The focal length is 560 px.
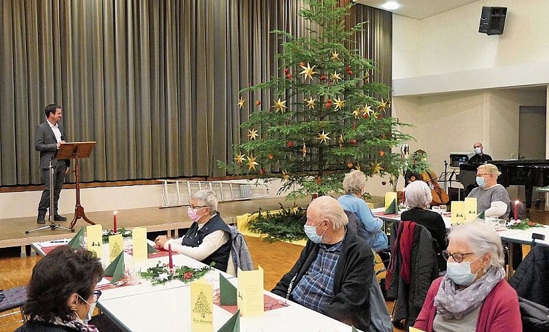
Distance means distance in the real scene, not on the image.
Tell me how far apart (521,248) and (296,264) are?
336 cm

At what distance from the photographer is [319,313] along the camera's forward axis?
2791 millimetres

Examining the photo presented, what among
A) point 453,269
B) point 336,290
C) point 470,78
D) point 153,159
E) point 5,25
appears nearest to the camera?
point 453,269

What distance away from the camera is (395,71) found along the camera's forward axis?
13531 millimetres

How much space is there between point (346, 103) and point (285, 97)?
2894mm

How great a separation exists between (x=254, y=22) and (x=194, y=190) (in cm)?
343

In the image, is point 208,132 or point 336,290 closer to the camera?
point 336,290

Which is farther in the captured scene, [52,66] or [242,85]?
[242,85]

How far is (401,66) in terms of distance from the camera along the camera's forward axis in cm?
1359

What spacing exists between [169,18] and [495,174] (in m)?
6.29

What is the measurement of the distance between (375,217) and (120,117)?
5373 millimetres

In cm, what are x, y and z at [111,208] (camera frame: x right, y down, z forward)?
(-270, 71, 923)

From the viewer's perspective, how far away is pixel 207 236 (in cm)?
374

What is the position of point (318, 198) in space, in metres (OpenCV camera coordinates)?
(0.25, 0.18, 3.17)

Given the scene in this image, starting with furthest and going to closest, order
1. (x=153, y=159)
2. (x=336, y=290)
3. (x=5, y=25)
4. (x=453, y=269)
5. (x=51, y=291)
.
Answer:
(x=153, y=159) > (x=5, y=25) > (x=336, y=290) > (x=453, y=269) > (x=51, y=291)

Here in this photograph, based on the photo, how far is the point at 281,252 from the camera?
23.5ft

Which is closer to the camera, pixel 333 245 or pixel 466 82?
pixel 333 245

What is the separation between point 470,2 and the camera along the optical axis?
40.3 feet

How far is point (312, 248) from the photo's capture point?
321cm

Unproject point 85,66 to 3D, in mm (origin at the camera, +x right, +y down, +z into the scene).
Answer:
(-2977, -1578, 8812)

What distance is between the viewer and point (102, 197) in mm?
9141

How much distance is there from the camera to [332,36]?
26.9 ft

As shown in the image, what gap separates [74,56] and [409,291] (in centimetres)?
681
